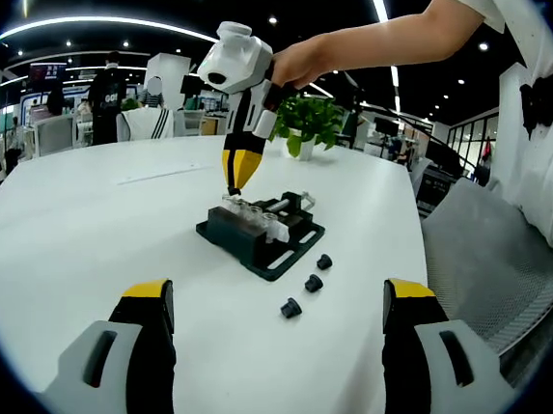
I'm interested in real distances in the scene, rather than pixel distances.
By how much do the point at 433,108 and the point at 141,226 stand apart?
7159mm

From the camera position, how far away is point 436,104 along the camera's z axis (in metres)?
4.042

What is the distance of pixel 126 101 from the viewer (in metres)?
2.019

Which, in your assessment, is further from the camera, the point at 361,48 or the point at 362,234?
the point at 362,234

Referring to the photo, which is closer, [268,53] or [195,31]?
[268,53]

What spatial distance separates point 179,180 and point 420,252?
1.745 feet

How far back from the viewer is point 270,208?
0.291m

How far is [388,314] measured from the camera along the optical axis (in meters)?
0.080

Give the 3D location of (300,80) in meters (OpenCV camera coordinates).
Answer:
(0.035, -0.181, 0.252)

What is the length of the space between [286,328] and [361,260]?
0.160m

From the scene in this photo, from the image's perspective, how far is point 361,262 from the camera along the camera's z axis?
0.264m

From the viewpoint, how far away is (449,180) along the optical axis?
6.773 ft

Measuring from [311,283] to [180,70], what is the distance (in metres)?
6.033

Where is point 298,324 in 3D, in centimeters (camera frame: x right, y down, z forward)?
(2.0, 10.7, 16.2)

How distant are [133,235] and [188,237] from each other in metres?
0.081

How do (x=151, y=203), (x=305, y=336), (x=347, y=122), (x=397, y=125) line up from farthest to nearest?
(x=397, y=125), (x=347, y=122), (x=151, y=203), (x=305, y=336)

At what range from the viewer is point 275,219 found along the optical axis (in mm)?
237

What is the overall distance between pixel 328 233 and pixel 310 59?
265 millimetres

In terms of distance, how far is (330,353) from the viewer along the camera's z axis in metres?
0.135

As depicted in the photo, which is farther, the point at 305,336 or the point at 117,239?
the point at 117,239

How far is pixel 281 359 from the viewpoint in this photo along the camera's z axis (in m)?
0.128

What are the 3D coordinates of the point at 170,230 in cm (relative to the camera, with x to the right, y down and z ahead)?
(-15.0, 3.4, 26.1)

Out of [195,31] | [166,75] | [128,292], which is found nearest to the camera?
[128,292]
